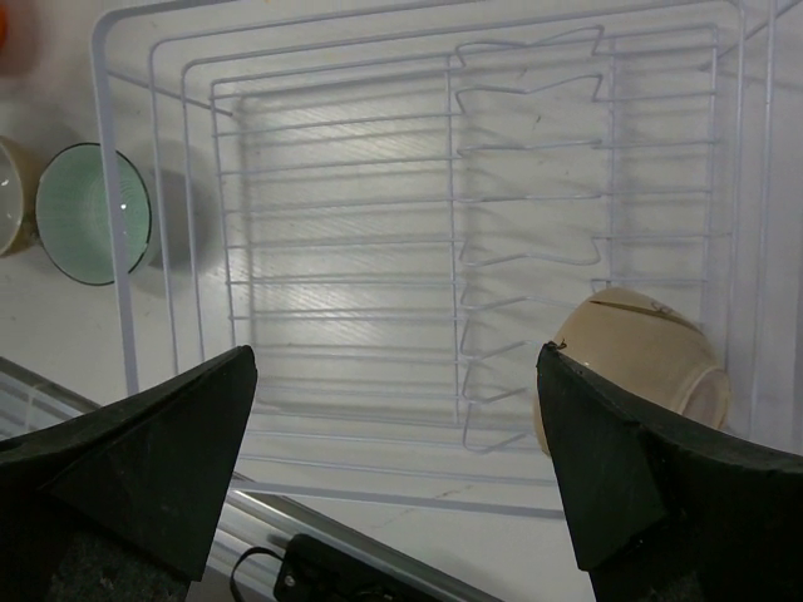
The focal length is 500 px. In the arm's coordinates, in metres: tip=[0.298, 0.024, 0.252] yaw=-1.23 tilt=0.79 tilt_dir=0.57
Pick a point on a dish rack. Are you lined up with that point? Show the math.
Dish rack: at (397, 187)
Going straight down, the gripper lands at: (477, 290)
Error right in the image ~ -0.064 m
Error up in the image ~ 0.079 m
Image right, in the arm's axes = (cos(yaw), sin(yaw)) = (cos(-1.23), sin(-1.23)) = (0.334, -0.942)
Image up, in the arm's axes = (-sin(yaw), cos(yaw)) = (0.942, 0.334)
Move = error right * image right + error up * image up = -0.064 * (0.334, -0.942) + 0.079 * (0.942, 0.334) = (0.053, 0.087) m
Target = tip + move = (0.298, 0.024) + (0.053, 0.087) = (0.351, 0.111) m
Distance to move = sqrt(0.053**2 + 0.087**2) = 0.102 m
Lined up (within 0.02 m)? 0.102 >= 0.02, so no
